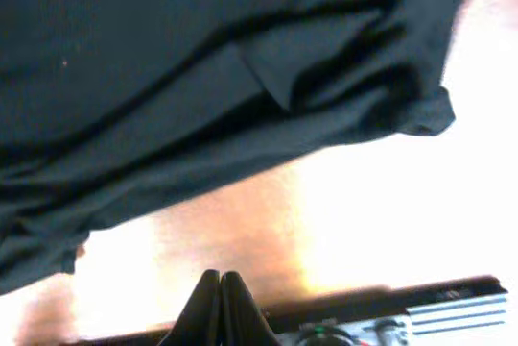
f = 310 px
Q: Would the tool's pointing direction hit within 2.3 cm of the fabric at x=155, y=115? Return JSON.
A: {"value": false}
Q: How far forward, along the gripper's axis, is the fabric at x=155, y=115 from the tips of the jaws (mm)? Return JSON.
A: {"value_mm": 184}
